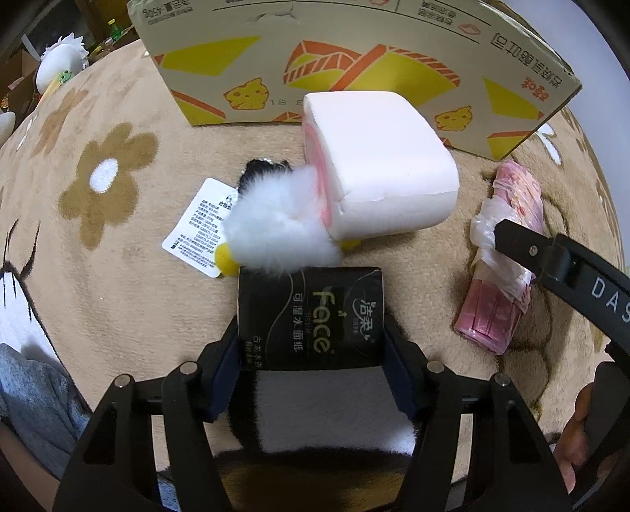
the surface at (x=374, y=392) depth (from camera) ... 11.5 centimeters.
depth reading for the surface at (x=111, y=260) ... 12.3 centimeters.
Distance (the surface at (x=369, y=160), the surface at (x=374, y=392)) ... 11.4 centimeters.
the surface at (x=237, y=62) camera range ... 9.0 centimeters.
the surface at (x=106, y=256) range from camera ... 12.4 centimeters.
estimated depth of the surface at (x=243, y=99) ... 11.9 centimeters.
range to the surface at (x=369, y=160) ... 7.5 centimeters.
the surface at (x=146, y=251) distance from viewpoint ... 12.5 centimeters.
